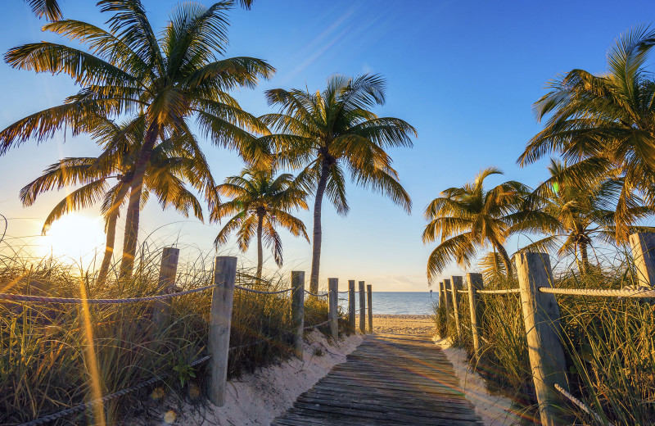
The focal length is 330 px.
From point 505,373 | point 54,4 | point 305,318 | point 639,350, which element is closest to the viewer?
point 639,350

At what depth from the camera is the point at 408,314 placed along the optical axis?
4109 centimetres

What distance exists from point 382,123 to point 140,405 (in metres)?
10.5

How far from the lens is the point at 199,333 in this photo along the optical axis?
10.4ft

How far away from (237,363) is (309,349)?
229 centimetres

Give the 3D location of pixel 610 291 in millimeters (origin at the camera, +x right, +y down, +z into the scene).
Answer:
(1511, 418, 1770)

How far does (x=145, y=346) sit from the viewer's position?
2545 mm

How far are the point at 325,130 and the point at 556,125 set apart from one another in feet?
25.4

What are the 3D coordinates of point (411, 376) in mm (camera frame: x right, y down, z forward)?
(1254, 2441, 4949)

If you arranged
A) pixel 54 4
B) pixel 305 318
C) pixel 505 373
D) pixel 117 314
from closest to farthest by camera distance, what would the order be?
1. pixel 117 314
2. pixel 505 373
3. pixel 305 318
4. pixel 54 4

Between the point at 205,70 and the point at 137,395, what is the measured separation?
328 inches

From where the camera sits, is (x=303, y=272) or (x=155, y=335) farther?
(x=303, y=272)

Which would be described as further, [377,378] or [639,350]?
[377,378]

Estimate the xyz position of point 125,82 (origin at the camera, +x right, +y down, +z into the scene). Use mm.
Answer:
(-5484, -3548, 9000)

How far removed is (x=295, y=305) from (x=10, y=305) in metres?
3.31

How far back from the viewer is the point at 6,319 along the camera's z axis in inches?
83.5

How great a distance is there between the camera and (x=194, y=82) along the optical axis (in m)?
9.11

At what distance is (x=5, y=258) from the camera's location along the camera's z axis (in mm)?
2916

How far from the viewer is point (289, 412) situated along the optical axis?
3506 millimetres

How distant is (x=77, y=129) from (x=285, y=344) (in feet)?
27.6

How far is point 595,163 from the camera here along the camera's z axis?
10609mm

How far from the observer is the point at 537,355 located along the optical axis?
265 cm

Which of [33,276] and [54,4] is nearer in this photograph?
[33,276]
